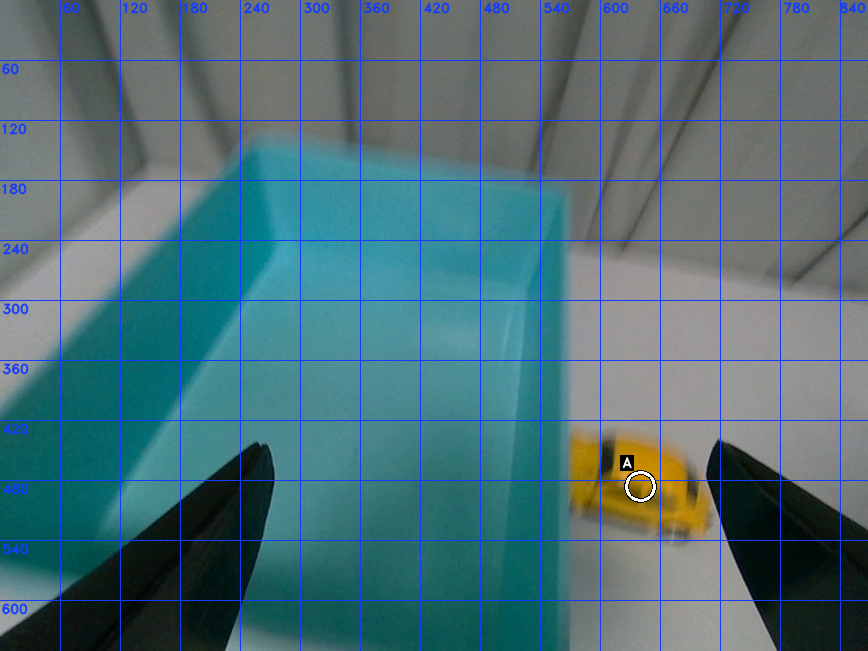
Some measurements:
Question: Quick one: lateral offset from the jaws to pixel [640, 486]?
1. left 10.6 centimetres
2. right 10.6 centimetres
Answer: 2. right 10.6 centimetres

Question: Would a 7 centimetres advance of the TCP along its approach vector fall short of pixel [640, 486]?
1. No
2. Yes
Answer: 2. Yes

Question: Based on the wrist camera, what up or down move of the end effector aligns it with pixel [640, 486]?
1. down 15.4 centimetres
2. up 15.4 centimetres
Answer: 1. down 15.4 centimetres

